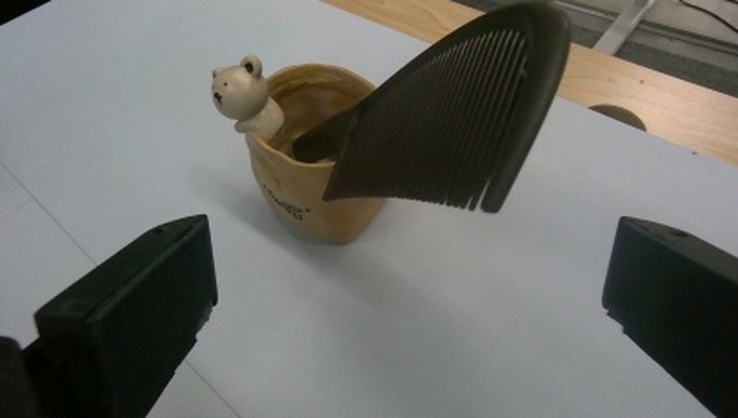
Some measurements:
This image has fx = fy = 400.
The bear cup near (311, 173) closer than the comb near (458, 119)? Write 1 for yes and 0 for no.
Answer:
0
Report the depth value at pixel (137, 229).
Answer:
I'd estimate 26.1 cm.
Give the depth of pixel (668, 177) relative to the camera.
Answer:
25.3 cm or so.
